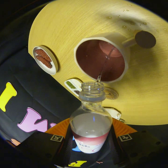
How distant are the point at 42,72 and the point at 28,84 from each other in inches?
7.09

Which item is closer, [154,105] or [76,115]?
[76,115]

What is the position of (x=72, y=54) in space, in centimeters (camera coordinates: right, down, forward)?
(-4.5, -12.3, 25.8)

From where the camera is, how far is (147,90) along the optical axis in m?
0.19

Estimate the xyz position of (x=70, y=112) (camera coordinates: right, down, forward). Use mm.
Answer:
(-124, 284, 631)

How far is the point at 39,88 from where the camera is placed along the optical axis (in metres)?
0.57

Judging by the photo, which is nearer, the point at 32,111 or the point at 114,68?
the point at 114,68

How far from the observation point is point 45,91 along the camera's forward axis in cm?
58.8

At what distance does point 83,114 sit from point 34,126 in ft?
2.22

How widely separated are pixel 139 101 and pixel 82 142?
30.5 centimetres

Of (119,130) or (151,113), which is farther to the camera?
(151,113)

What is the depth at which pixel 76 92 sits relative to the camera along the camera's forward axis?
49.2 centimetres

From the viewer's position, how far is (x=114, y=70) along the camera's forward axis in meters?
0.13

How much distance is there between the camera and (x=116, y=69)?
0.13m

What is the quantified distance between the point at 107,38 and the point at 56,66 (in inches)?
12.53

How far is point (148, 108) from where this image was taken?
0.26 metres

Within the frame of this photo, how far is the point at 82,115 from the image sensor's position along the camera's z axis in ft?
0.28

